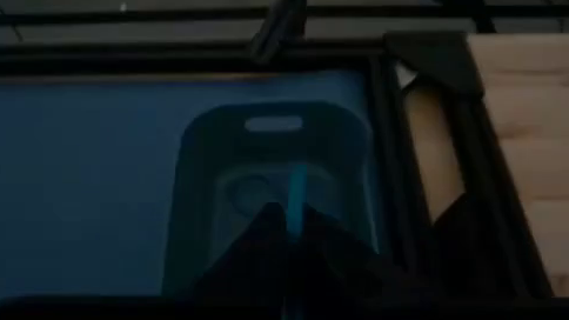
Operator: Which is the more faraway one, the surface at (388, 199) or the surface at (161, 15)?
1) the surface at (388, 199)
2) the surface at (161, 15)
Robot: 2
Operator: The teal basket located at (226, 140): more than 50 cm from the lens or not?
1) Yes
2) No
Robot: 2
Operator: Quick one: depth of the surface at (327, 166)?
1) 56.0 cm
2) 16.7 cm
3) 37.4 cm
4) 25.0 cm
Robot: 4
